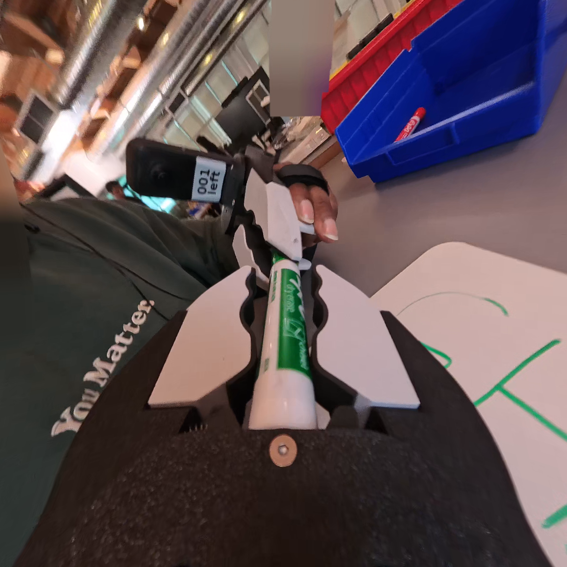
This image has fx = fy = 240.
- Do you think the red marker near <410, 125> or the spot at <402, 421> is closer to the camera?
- the spot at <402, 421>
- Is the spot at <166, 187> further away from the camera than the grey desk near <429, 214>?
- no
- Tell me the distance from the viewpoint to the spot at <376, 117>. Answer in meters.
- roughly 0.387 meters
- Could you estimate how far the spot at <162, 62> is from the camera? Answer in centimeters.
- roughly 403.0 centimeters
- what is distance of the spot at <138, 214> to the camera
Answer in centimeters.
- roughly 34.1 centimeters
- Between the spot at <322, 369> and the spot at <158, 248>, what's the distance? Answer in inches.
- roughly 13.1 inches
